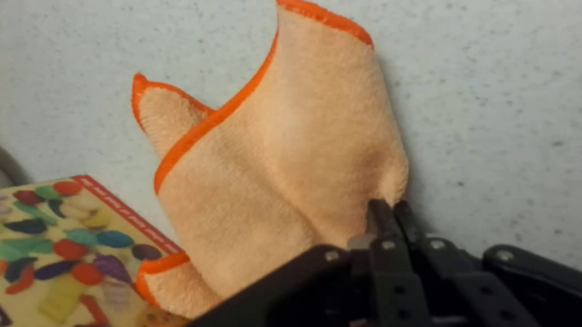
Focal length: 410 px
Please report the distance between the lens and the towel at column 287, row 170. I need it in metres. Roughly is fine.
0.19 m.
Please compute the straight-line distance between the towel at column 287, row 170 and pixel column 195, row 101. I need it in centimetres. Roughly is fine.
7 cm.
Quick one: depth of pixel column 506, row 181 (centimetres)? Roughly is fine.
15 cm.
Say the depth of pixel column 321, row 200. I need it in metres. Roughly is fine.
0.18 m.
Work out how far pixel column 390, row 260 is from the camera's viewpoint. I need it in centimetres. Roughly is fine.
12 cm.
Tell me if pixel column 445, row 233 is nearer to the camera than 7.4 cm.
No.
